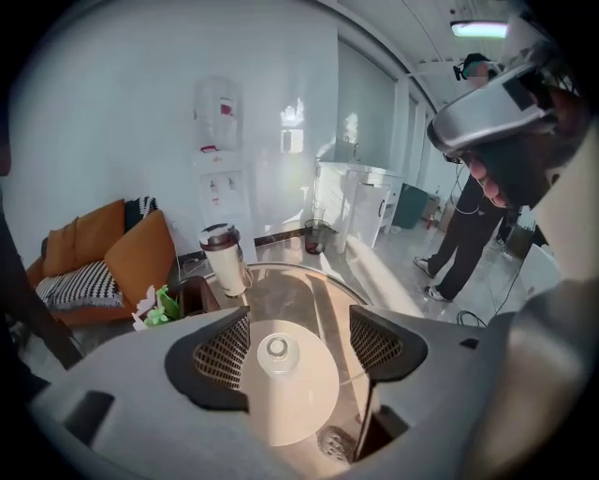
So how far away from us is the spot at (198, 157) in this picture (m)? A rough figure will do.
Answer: About 0.61 m
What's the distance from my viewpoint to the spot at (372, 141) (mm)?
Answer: About 1705 mm
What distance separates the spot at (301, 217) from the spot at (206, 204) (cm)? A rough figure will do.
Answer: About 97 cm
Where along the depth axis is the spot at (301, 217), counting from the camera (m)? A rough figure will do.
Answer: About 1.52 m
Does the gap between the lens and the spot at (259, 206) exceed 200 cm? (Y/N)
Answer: N
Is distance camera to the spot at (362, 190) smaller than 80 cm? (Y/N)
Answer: N
